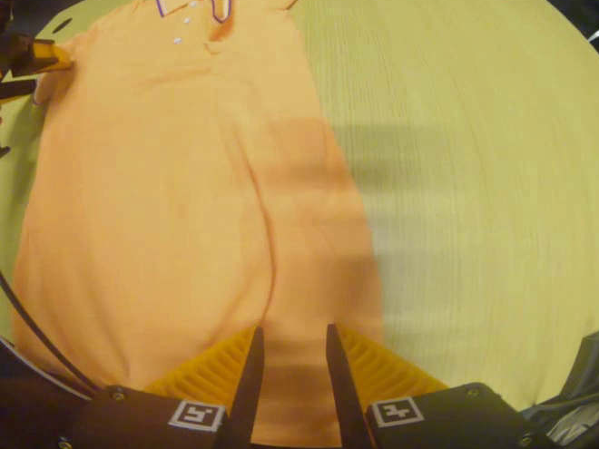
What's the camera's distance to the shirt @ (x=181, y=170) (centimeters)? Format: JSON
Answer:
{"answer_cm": 17.4}
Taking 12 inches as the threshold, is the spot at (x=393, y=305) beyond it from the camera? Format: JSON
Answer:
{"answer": false}
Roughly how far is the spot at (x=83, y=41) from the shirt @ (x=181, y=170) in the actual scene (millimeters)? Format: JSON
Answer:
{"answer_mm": 319}
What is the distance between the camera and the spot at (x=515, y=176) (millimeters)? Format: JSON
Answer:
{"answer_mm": 152}
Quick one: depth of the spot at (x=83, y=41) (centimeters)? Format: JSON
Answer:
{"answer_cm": 23.8}
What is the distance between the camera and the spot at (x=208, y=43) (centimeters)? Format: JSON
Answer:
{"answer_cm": 19.5}
